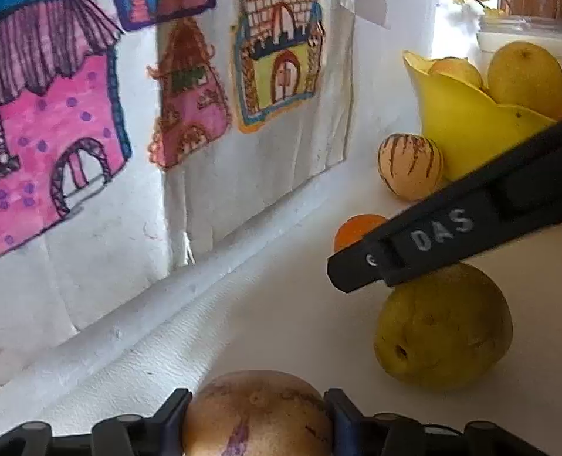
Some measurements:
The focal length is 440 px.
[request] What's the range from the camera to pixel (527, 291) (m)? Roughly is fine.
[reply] About 0.24 metres.
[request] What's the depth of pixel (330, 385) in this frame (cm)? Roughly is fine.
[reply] 18 centimetres, roughly.
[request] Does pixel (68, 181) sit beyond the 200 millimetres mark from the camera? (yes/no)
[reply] No
